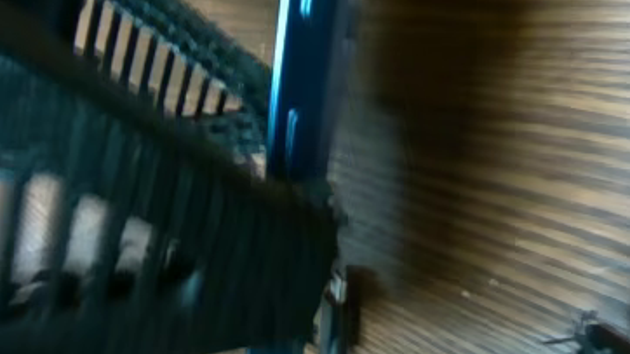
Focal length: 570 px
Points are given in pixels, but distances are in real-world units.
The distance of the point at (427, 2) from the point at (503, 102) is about 3 centimeters.
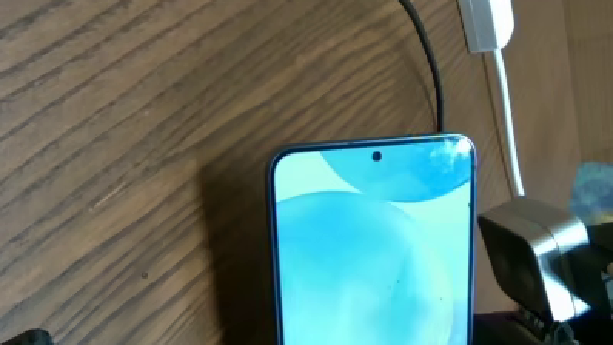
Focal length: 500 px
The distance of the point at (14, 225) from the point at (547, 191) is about 61 centimeters.
